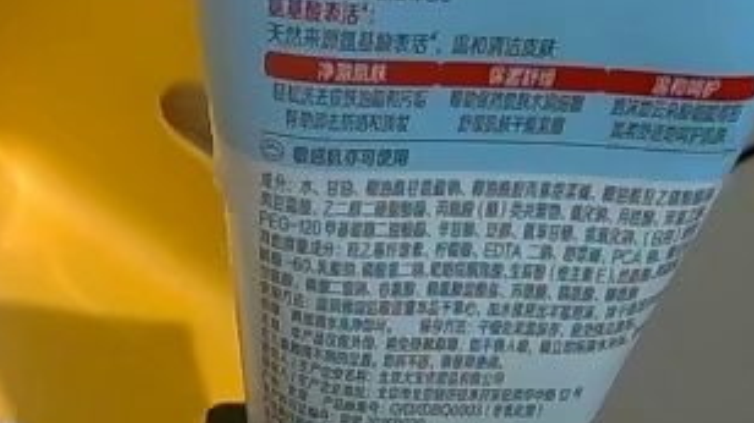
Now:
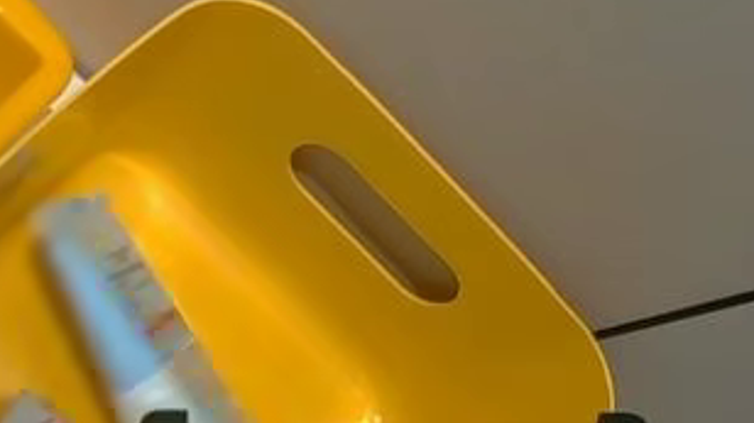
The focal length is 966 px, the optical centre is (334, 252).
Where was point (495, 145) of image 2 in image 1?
hidden
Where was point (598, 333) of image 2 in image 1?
hidden
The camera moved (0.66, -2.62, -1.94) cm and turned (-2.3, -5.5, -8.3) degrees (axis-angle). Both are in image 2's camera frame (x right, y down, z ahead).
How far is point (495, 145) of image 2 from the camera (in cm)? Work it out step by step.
Match in image 1: hidden, so can't triangulate
Depth ≈ 30.0 cm
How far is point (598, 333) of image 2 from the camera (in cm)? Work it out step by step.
Match in image 1: hidden, so can't triangulate
Depth ≈ 34.3 cm
